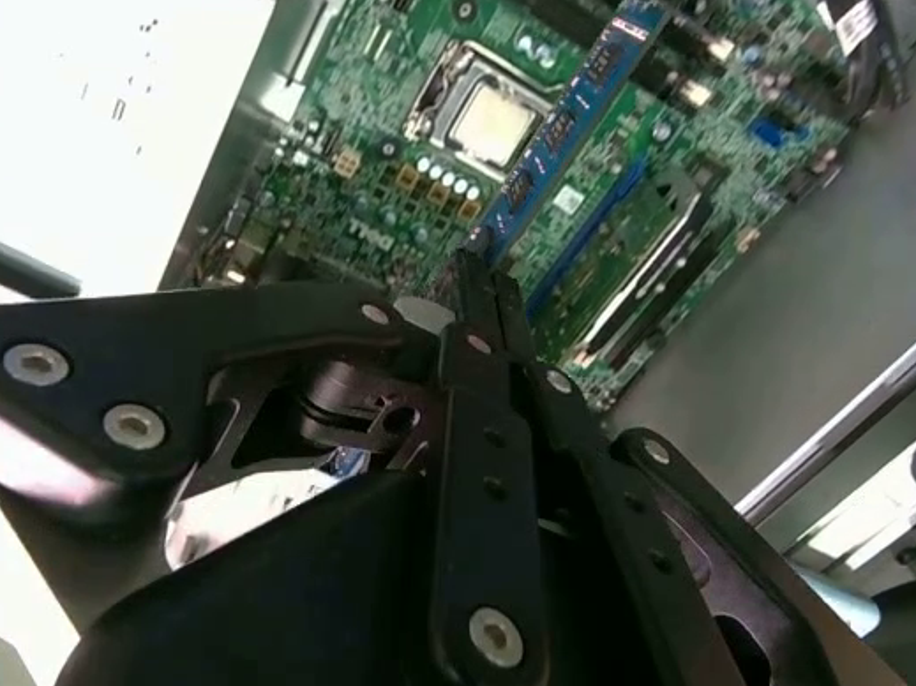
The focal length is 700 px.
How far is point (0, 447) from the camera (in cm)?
7.0
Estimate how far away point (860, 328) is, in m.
0.28
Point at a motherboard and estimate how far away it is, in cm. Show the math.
Location: (526, 92)
Edges: (312, 58), (767, 220)
Size in pixels = √((767 − 312)² + (220 − 58)²) = 483 px
Actual size ≈ 24.9 cm
Distance = focal length × actual size ÷ size in pixels = 700 × 24.9 ÷ 483 = 36.1 cm
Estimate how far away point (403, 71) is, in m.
0.34
